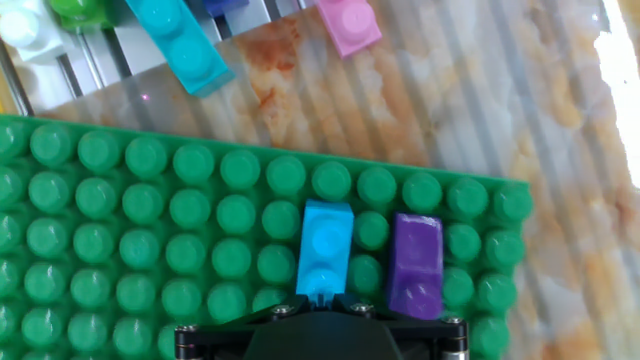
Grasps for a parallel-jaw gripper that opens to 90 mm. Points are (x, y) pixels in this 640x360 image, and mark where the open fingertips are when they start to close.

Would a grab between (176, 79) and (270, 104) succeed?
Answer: No

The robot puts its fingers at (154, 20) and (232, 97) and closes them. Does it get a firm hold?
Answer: No

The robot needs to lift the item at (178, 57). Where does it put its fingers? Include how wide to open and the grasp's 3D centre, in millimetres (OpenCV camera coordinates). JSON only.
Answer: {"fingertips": [[143, 45], [238, 74]], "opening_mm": 63, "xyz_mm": [-86, -83, 295]}

